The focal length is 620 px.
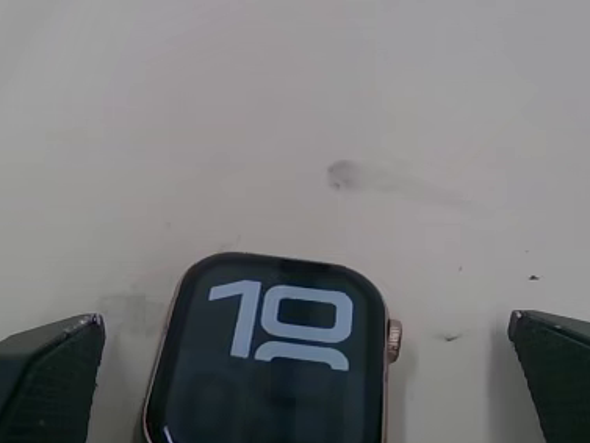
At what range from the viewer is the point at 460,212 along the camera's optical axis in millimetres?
126

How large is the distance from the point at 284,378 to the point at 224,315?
1.4cm

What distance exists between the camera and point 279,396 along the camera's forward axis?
8.8 centimetres

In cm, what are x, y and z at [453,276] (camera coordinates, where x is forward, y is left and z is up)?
(11.5, -2.9, -1.0)

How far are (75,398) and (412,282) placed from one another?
61mm

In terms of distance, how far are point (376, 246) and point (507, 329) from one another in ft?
0.090

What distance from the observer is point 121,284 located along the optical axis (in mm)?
107

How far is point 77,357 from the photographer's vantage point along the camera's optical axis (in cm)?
8.8

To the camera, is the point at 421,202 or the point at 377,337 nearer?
the point at 377,337

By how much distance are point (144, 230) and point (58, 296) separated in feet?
0.068

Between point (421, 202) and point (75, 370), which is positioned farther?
point (421, 202)

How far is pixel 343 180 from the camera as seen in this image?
129 mm

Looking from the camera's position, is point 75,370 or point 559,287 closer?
point 75,370

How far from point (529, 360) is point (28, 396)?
0.248 ft

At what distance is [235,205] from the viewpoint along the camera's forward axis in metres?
0.122

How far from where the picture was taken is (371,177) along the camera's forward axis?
0.131 m

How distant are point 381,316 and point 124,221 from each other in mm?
52

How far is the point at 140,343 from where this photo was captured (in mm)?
99

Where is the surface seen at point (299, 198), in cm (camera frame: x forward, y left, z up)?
(12.5, -0.1, 0.4)

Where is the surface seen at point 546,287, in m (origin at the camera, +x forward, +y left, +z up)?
(0.115, -0.046, -0.012)

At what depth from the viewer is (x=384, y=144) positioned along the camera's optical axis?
138mm
